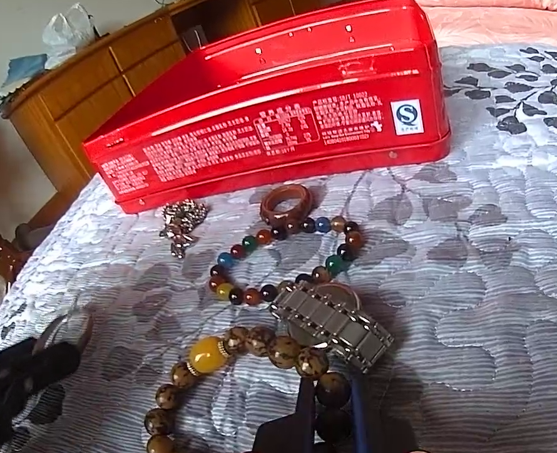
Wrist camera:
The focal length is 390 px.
Query: How big is the depth gap between the surface at x=10, y=247 and the surface at x=158, y=307 (centimeters)? Use a full sentence.
Result: The depth of the surface at x=10, y=247 exceeds that of the surface at x=158, y=307 by 114.2 cm.
Query: How big is the depth gap between the surface at x=79, y=64 and the surface at x=205, y=334 (centimeters)? Use a full sentence.
Result: The depth of the surface at x=79, y=64 exceeds that of the surface at x=205, y=334 by 120.5 cm.
Query: How big is the depth gap between the surface at x=455, y=190 and the surface at x=389, y=340 (centimeters)? Use a full sentence.
Result: The depth of the surface at x=455, y=190 exceeds that of the surface at x=389, y=340 by 5.9 cm.
Query: What depth does the camera see the surface at x=9, y=275 at (centimeters)? Use a full sentence.
Result: The z-distance from the camera to the surface at x=9, y=275 is 133.4 cm.
Query: How long would a straight line from the surface at x=79, y=64 to the surface at x=158, y=307 be (centimeters)? Use a full sentence.
Result: The vector from the surface at x=79, y=64 to the surface at x=158, y=307 has a length of 160.0 cm.
Query: Measure how far the surface at x=389, y=340 and the surface at x=10, y=247 are from each other. Report lengths in centimeters. Use a full sentence.
Result: The segment joining the surface at x=389, y=340 and the surface at x=10, y=247 has a length of 168.6 cm.
Query: So how far is the surface at x=205, y=334 from the surface at x=9, y=275 (centimeters)? Use a full sentence.
Result: From the surface at x=205, y=334 to the surface at x=9, y=275 it is 161.7 cm.
